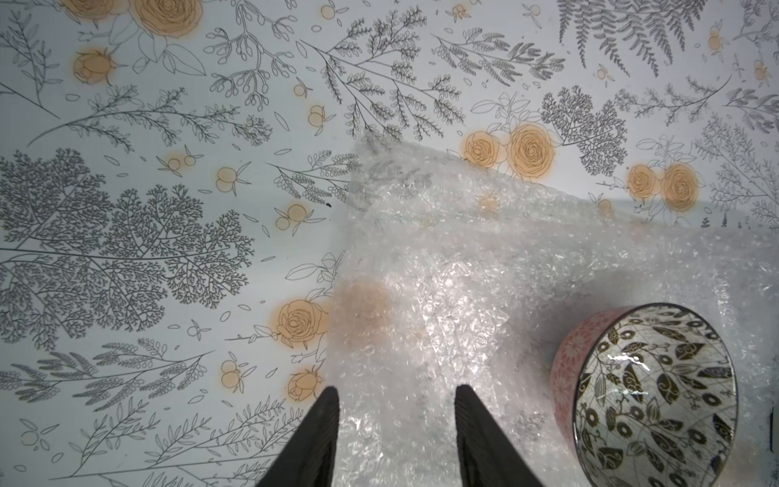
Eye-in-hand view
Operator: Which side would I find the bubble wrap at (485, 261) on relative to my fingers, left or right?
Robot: Right.
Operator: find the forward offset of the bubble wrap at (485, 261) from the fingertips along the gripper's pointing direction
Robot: 0.114 m.
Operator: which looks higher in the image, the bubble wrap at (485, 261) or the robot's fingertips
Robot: The bubble wrap at (485, 261).
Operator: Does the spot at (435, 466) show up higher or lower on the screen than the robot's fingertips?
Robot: Lower.
